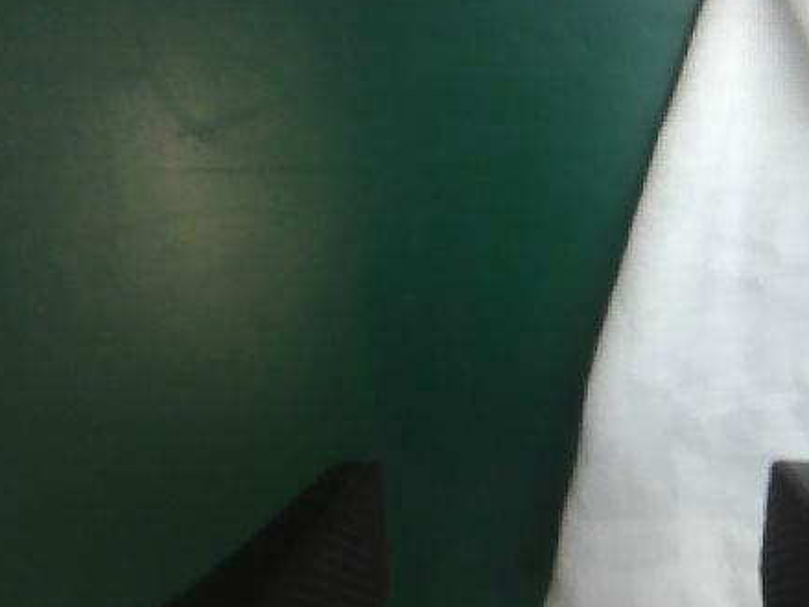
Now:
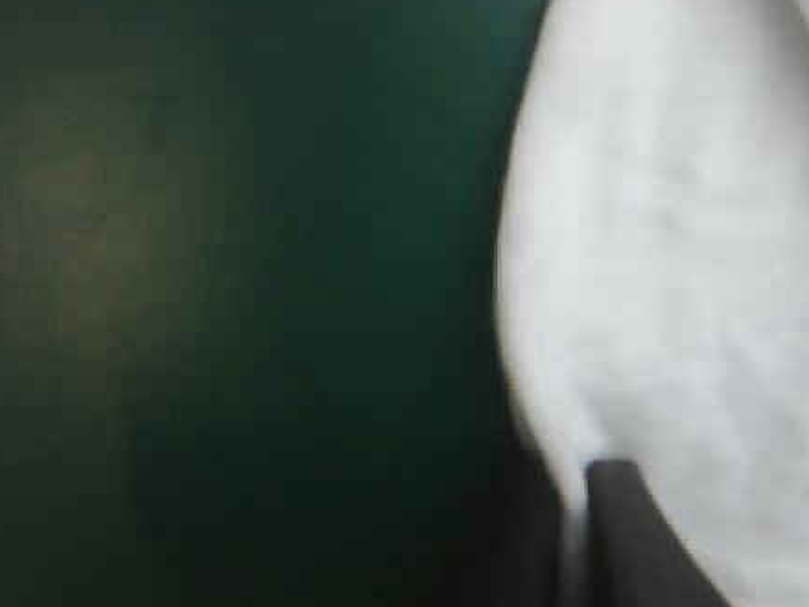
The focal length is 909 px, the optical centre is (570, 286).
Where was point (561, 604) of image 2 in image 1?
on the gripper
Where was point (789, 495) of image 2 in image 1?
out of view
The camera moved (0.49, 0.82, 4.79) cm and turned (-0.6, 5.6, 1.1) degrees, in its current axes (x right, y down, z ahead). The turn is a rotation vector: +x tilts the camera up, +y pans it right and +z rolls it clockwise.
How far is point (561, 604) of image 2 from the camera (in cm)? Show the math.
Match in image 1: it moves with the camera, so can't triangulate
Depth: about 10.6 cm
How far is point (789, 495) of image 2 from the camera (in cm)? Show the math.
Match in image 1: out of view, so can't triangulate
Depth: about 12.1 cm
